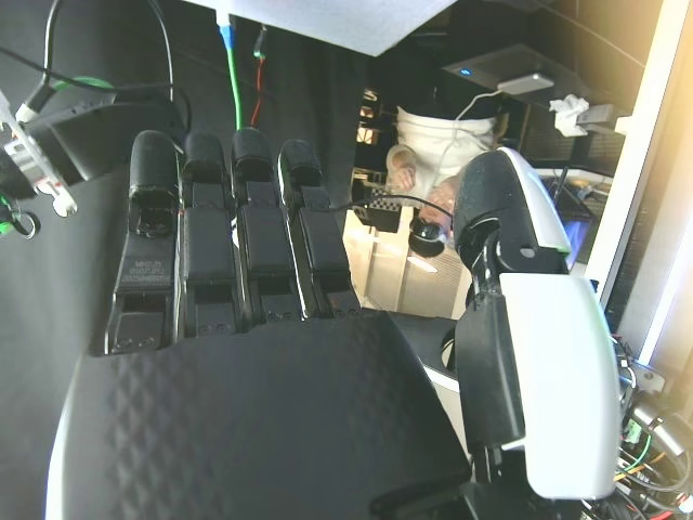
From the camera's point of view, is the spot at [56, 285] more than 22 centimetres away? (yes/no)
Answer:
yes
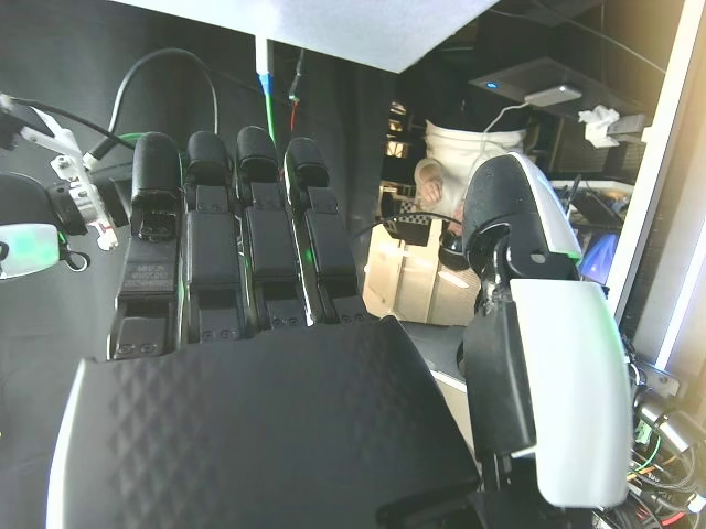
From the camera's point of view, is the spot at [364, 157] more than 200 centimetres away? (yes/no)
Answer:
no
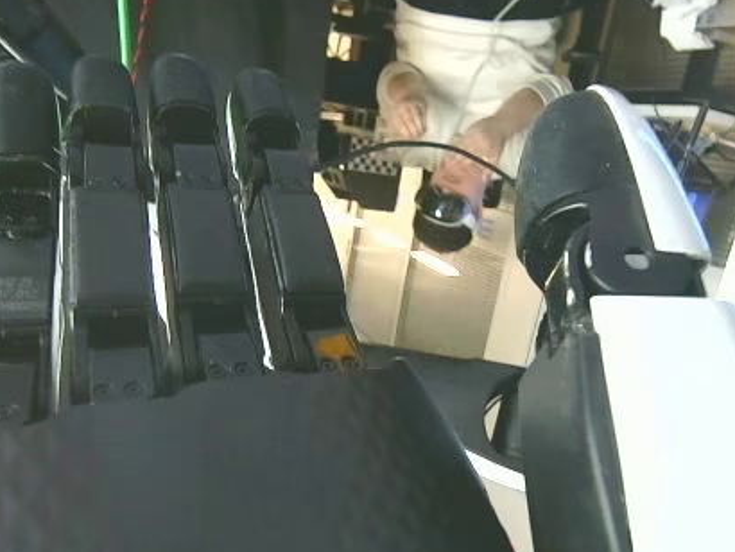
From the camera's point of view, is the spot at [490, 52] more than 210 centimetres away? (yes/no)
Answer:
no
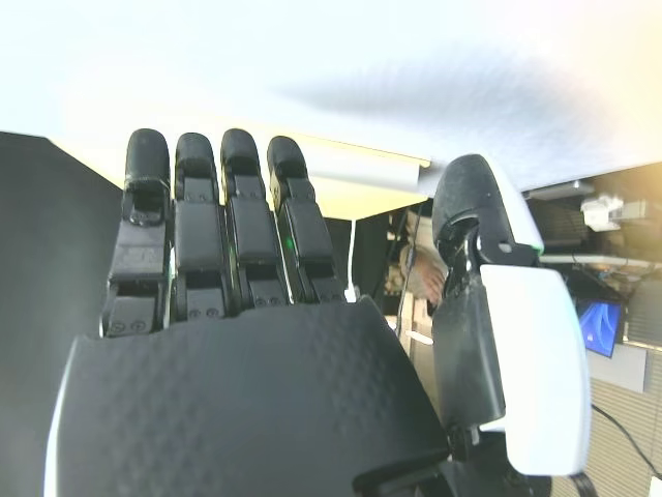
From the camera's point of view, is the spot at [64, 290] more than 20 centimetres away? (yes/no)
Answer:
yes
